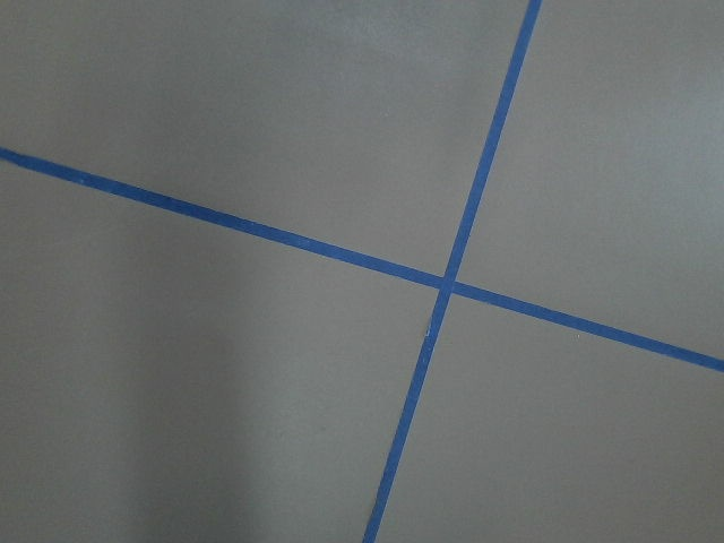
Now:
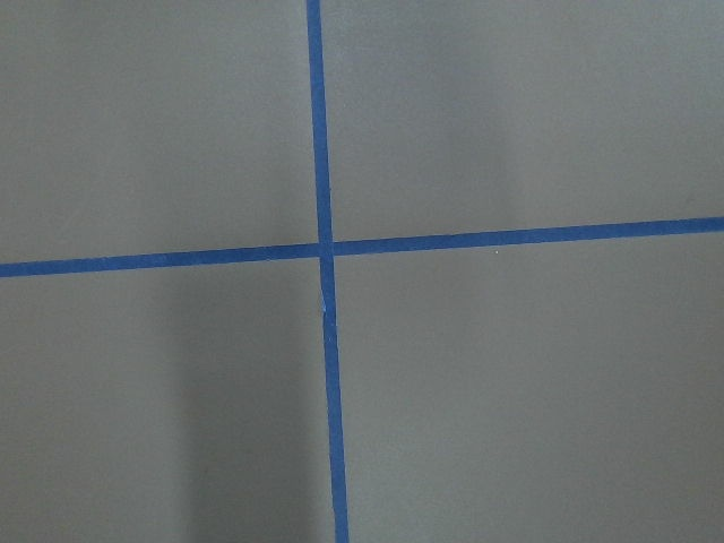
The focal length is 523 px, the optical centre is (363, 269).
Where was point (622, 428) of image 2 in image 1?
[614, 499]
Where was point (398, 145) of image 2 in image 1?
[538, 220]
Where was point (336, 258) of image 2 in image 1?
[453, 295]
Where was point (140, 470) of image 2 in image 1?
[224, 417]
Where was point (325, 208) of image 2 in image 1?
[459, 250]
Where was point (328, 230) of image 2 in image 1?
[455, 269]
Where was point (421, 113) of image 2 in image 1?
[565, 200]
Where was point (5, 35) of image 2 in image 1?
out of view
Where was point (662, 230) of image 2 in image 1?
[701, 362]
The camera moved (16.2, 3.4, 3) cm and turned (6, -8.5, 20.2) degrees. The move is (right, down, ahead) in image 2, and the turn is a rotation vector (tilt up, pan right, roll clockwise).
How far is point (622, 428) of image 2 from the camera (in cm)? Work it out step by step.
Match in image 1: (614, 499)
Lens distortion: small
Without the rotation = (614, 499) rotated by (-6, 8.5, -20.2) degrees = (819, 461)
Disparity in x = 819 - 622 = 197 px
Pixels from centre = 819 - 363 = 456 px
Depth = (focal length * move right - pixels from centre * move ahead) / disparity = (523 * 16.2 - 456 * 3) / 197 = (8472.6 - 1368) / 197 = 7104.6 / 197 = 36.1 cm
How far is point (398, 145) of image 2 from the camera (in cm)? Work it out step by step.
Match in image 1: (538, 220)
Lens distortion: small
Without the rotation = (538, 220) rotated by (-6, 8.5, -20.2) degrees = (605, 198)
Disparity in x = 605 - 398 = 207 px
Pixels from centre = 605 - 363 = 242 px
Depth = (focal length * move right - pixels from centre * move ahead) / disparity = (523 * 16.2 - 242 * 3) / 207 = (8472.6 - 726) / 207 = 7746.6 / 207 = 37.4 cm
